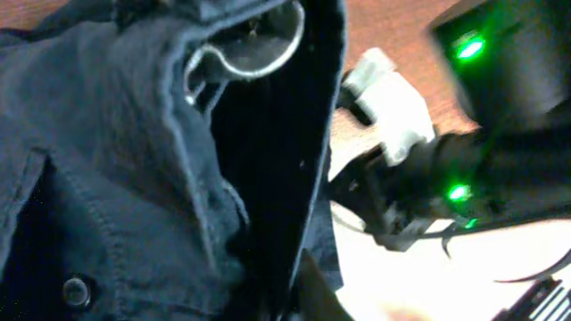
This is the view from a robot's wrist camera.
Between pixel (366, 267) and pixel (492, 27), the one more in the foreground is pixel (492, 27).
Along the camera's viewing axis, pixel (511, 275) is 43.7 cm out.
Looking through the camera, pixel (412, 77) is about 35.1 cm away.
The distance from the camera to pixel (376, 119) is 21.0 cm.
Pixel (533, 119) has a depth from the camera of 13.9 cm.
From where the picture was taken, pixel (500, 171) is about 15.1 cm away.
